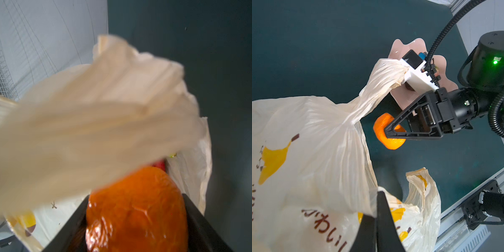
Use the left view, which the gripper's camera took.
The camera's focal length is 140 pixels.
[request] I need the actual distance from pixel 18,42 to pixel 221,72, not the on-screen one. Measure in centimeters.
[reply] Approximately 59.4 cm.
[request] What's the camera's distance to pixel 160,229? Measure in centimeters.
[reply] Looks like 5.9 cm.
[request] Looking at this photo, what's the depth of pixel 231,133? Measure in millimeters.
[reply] Around 136 mm.
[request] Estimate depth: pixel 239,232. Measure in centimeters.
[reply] The camera is 14.3 cm from pixel 239,232.
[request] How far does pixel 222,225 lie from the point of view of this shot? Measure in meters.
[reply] 0.160 m.
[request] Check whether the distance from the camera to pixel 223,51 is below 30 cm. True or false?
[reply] true
